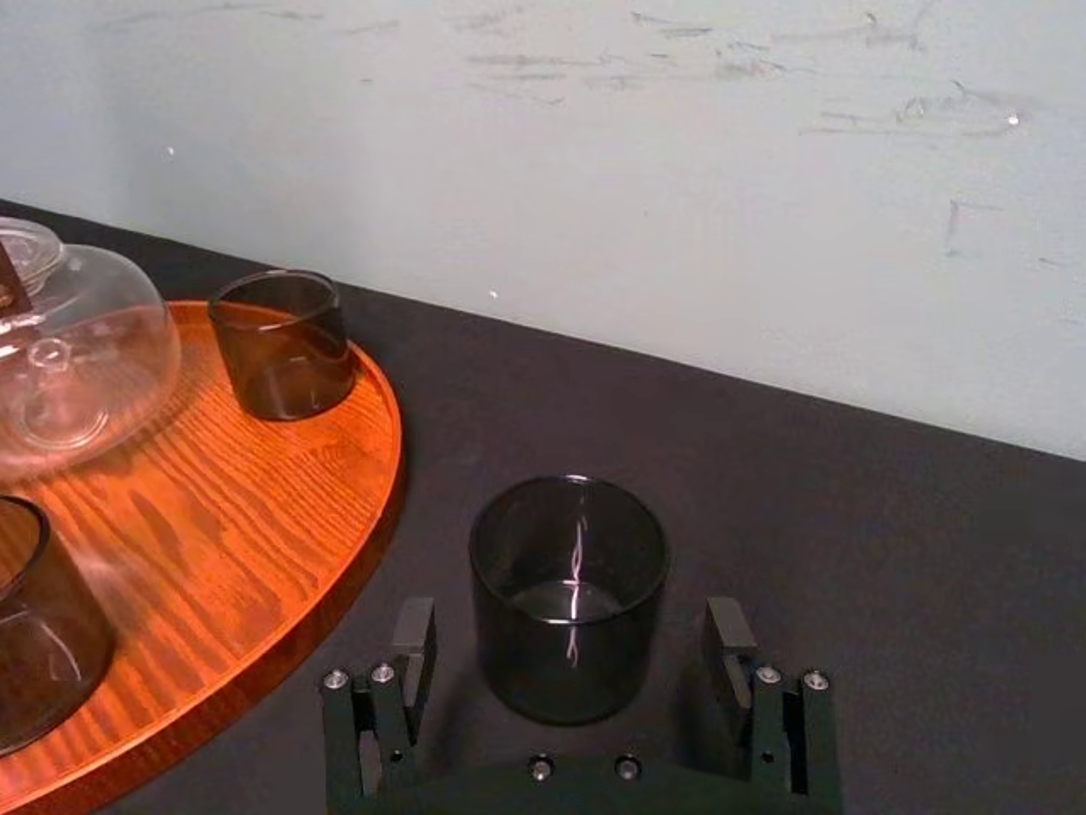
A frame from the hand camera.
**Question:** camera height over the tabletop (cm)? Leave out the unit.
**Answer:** 22.1

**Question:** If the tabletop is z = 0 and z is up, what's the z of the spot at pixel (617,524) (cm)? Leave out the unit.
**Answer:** 4.3

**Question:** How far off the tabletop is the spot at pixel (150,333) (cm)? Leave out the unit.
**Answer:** 5.2

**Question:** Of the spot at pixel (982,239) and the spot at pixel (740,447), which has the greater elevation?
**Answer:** spot at pixel (982,239)

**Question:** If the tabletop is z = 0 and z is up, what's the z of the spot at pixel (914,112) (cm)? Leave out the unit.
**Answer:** 15.4

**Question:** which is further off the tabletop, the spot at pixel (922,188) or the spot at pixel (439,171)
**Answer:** spot at pixel (922,188)

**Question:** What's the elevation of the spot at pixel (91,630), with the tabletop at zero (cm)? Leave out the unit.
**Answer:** 2.1

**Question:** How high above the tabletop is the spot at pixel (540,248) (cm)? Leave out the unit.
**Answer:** 5.5

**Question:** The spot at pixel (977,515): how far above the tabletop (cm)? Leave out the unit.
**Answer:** 0.0

